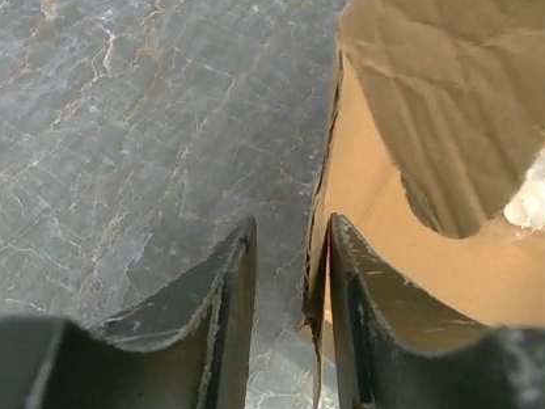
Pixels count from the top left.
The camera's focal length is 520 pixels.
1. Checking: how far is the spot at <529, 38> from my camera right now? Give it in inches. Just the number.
2.9
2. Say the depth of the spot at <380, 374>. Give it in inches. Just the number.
2.6
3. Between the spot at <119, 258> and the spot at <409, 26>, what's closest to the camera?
spot at <409, 26>
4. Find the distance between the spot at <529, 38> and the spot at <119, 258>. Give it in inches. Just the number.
11.3
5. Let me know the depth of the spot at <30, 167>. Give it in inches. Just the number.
13.3
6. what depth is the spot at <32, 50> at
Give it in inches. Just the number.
14.8
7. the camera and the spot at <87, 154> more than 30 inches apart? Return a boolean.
False
